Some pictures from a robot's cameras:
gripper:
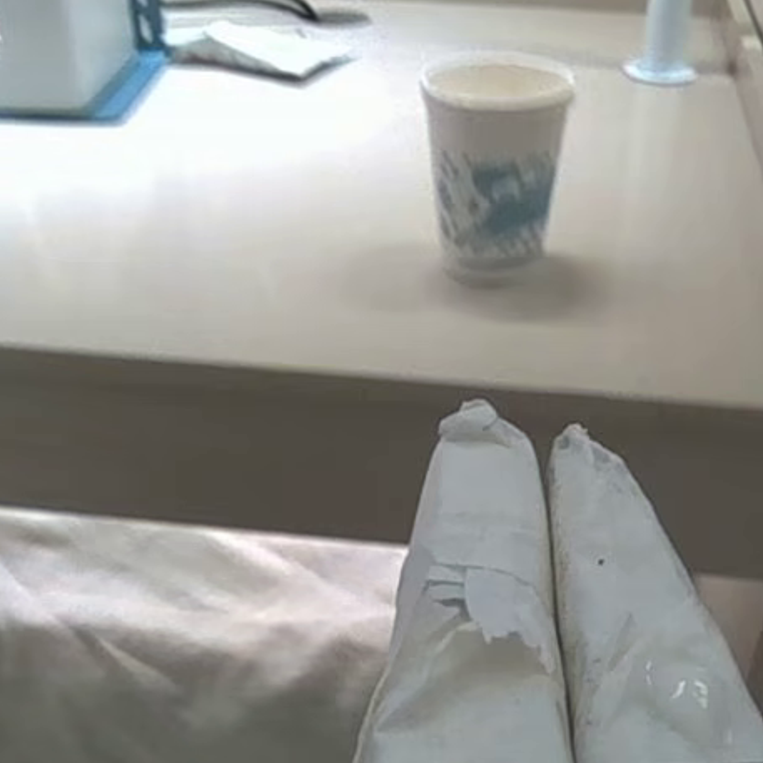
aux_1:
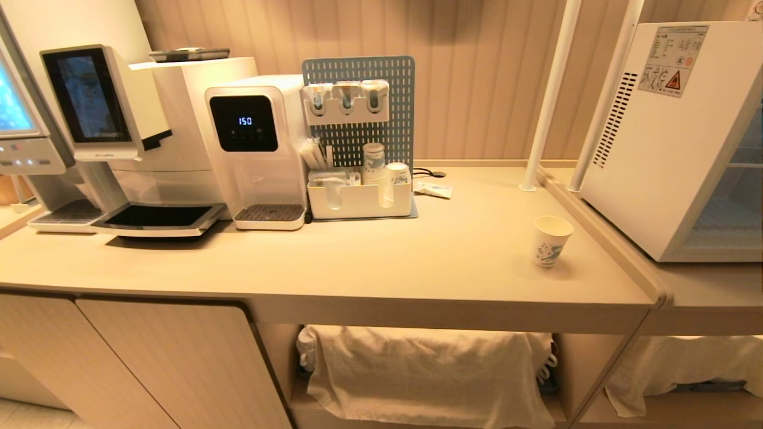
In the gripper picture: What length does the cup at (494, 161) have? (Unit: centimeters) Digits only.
10.6

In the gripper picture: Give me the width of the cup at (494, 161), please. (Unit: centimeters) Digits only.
6.2

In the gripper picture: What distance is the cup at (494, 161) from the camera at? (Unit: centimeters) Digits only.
51.3

